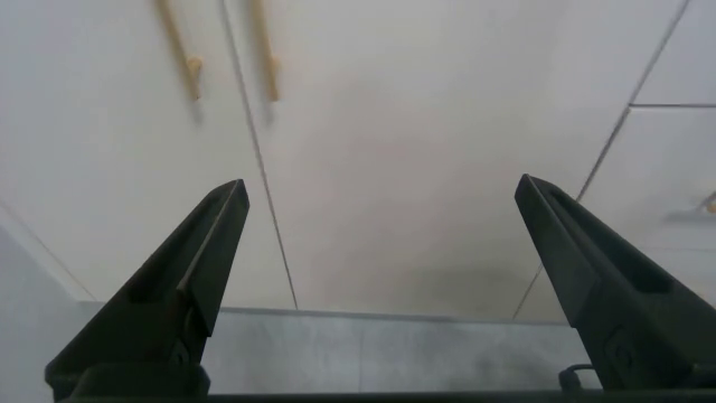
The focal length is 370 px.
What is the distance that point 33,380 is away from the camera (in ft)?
2.113

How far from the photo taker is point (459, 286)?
0.614 m

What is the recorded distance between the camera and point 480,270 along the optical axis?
578mm

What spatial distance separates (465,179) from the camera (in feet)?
1.452

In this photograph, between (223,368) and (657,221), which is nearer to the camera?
(657,221)

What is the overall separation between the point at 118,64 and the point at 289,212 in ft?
0.829

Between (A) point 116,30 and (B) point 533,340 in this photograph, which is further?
(B) point 533,340

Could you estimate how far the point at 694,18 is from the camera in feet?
1.002

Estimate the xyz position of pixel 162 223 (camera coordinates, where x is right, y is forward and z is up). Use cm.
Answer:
(-28.5, 53.8, -2.8)

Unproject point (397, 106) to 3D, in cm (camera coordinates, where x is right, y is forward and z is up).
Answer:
(4.4, 37.7, 10.1)

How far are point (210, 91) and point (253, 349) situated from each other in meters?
0.611

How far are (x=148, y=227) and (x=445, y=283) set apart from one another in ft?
1.574

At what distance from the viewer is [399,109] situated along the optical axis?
1.241 feet

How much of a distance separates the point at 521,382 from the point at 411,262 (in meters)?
0.393

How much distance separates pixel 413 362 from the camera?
0.762 metres

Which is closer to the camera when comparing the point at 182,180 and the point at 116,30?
the point at 116,30

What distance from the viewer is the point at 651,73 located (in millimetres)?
338

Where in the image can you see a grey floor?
(370, 353)
